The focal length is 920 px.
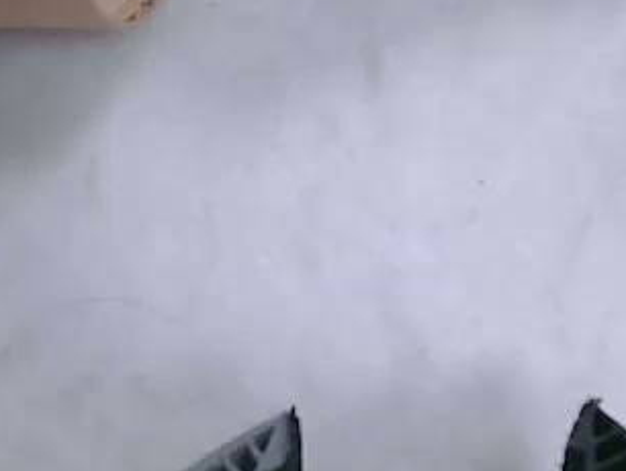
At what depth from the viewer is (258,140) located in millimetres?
175

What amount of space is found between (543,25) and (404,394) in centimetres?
7.1

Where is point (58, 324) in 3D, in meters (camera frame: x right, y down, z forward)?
(-0.048, 0.017, 0.178)

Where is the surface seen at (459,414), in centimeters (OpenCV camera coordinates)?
(2.5, 3.1, 15.8)

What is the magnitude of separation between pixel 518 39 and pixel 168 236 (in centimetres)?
7.4

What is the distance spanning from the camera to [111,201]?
0.180 m

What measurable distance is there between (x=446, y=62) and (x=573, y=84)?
23mm

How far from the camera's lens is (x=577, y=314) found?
0.513 ft

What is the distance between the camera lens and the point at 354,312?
16.5 cm

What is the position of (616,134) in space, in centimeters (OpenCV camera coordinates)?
(5.3, -1.8, 16.0)

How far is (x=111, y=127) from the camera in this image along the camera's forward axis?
18.3 cm

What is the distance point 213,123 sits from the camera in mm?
178

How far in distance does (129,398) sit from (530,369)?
0.073 meters

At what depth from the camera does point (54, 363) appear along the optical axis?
177 mm

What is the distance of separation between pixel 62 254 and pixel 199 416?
4.2 cm

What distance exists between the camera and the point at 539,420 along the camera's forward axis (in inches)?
6.09

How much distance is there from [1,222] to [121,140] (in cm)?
2.9

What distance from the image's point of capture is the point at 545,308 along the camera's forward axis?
158 millimetres
